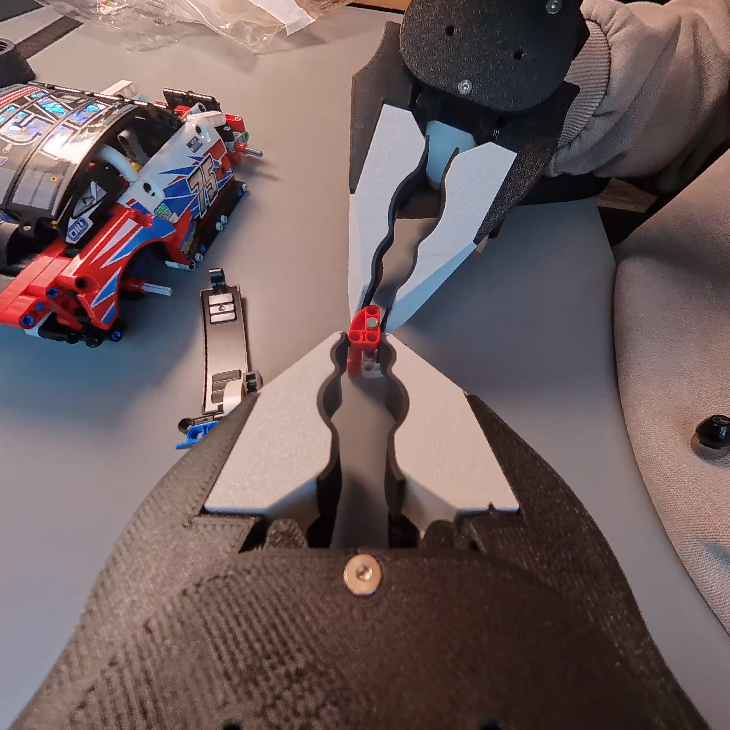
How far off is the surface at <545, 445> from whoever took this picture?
about 6.6 in

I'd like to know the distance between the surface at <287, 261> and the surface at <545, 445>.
about 7.9 in

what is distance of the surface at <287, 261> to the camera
about 8.6 in

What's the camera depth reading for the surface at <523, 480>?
about 2.8 in

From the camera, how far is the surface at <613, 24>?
about 7.6 in

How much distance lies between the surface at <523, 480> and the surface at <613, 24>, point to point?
about 11.7 in

